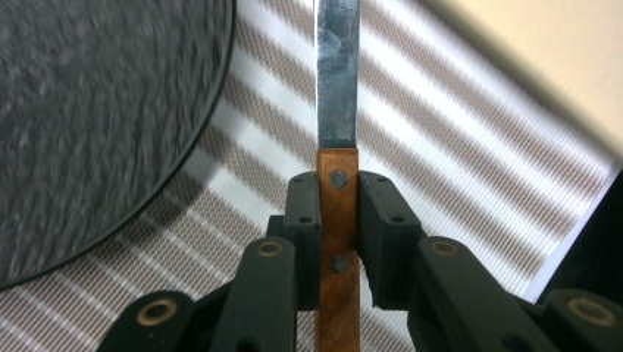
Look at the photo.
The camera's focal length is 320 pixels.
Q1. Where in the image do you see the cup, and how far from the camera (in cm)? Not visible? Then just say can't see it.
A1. can't see it

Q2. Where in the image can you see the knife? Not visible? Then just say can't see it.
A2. (338,110)

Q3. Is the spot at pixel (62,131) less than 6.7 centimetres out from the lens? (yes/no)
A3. No.

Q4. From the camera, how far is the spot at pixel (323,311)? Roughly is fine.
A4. 9 centimetres.

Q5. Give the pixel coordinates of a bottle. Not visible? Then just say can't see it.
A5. can't see it

